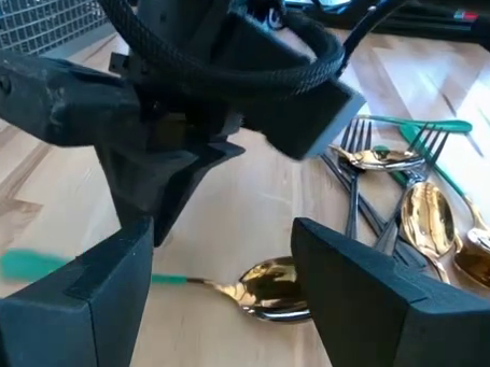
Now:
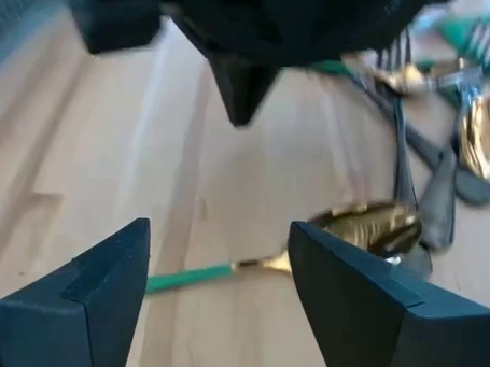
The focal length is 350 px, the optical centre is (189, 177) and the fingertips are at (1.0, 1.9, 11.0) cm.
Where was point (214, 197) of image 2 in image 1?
[182, 225]
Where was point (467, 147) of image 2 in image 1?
[406, 220]
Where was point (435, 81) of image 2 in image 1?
[387, 163]
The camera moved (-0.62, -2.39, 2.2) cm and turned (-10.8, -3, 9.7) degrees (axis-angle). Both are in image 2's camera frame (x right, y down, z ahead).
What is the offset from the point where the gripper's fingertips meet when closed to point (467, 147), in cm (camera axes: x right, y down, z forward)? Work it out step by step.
In image 1: (406, 220)
Lens distortion: small
With the camera's turn undone = (406, 220) rotated by (10.8, 3, -9.7) degrees = (432, 114)
Shift in x = 432 - 467 = -35 px
Pixels from centre = 432 - 189 = 243 px
Depth = (focal length * move right - pixels from centre * move ahead) / shift = (350 * (-0.62) - 243 * 2.2) / (-35) = (-217 - 534.6) / (-35) = -751.6 / (-35) = 21.5 cm
Right of the camera ~ 17.4 cm
Down from the camera ~ -1.8 cm
From the fingertips = (right, down, depth) - fingertips = (17.4, -1.8, 21.5) - (1.0, 1.9, 11.0) = (16.4, -3.7, 10.5) cm
Between the fingers? no
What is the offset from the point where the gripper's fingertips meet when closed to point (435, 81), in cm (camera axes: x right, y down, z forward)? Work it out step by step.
In image 1: (387, 163)
Lens distortion: small
With the camera's turn undone = (387, 163) rotated by (10.8, 3, -9.7) degrees = (408, 57)
Shift in x = 408 - 435 = -27 px
Pixels from centre = 408 - 189 = 219 px
Depth = (focal length * move right - pixels from centre * move ahead) / shift = (350 * (-0.62) - 219 * 2.2) / (-27) = (-217 - 481.8) / (-27) = -698.8 / (-27) = 25.9 cm
Right of the camera ~ 18.5 cm
Down from the camera ~ -7.2 cm
From the fingertips = (right, down, depth) - fingertips = (18.5, -7.2, 25.9) - (1.0, 1.9, 11.0) = (17.5, -9.1, 14.9) cm
Between the fingers? no
